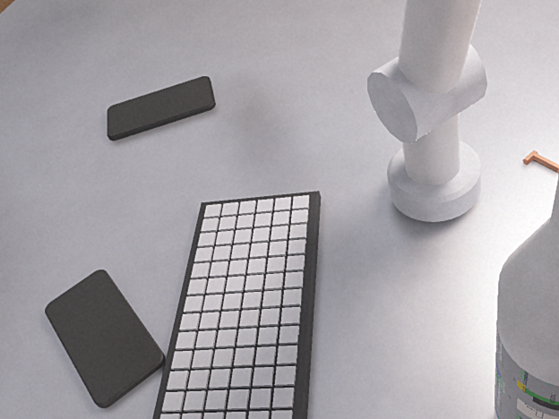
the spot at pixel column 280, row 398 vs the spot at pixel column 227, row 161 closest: spot at pixel column 280, row 398
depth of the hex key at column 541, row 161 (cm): 60
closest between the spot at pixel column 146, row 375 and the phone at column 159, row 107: spot at pixel column 146, row 375
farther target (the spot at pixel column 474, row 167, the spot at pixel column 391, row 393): spot at pixel column 474, row 167
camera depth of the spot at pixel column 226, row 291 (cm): 58
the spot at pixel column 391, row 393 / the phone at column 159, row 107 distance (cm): 49
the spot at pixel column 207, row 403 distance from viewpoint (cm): 51
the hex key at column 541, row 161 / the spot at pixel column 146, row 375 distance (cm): 43
